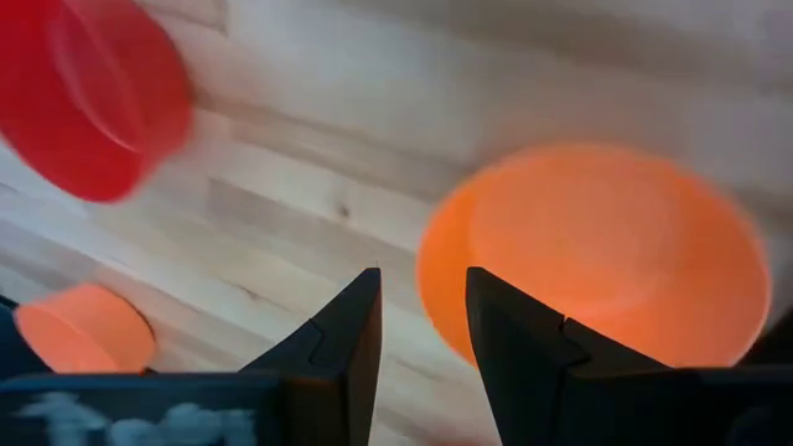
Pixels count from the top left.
1. Where's the orange bowl @ (600, 253) relative to the claw, left or right?
Easy: right.
2. If the hand keeps moving straight where it points, how far until the fingertips are level with the orange bowl @ (600, 253)? In cm, please.
6.8 cm.
